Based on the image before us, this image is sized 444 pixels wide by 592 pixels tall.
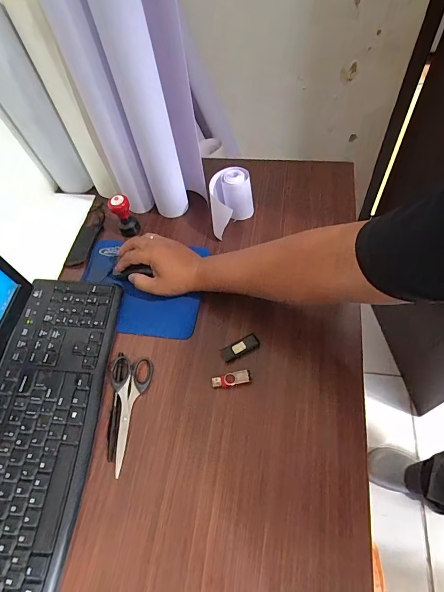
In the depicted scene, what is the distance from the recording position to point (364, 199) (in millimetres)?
1173

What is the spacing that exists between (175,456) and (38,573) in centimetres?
18.6

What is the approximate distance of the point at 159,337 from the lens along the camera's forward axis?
552 millimetres

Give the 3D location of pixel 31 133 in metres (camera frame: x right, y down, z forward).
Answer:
(-0.330, -0.281, 0.620)

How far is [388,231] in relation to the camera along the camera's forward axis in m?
0.339

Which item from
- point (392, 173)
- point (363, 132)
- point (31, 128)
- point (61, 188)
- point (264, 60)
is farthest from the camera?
point (392, 173)

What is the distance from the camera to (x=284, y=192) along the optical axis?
760mm

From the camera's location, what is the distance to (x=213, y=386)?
0.496 meters

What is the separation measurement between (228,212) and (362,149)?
0.651m

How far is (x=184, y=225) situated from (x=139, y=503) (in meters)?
0.438

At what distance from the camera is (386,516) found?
102.0 centimetres

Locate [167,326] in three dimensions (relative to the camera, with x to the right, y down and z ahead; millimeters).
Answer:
(-84, 48, 556)

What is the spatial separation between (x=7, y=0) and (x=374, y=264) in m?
0.563

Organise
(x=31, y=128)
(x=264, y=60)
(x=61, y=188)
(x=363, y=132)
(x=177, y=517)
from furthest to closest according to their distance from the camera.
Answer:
(x=363, y=132), (x=264, y=60), (x=61, y=188), (x=31, y=128), (x=177, y=517)

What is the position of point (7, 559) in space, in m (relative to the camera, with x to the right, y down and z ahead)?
(-0.238, 0.293, 0.399)

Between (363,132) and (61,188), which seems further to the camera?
(363,132)

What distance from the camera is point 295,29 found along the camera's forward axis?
25.78 inches

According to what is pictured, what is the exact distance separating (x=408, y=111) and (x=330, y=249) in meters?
0.758

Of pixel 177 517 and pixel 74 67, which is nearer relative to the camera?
pixel 177 517

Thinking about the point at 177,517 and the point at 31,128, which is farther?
the point at 31,128

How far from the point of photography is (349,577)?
15.31 inches

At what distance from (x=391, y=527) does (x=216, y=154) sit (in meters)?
1.095

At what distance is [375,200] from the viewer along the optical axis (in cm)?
118.7
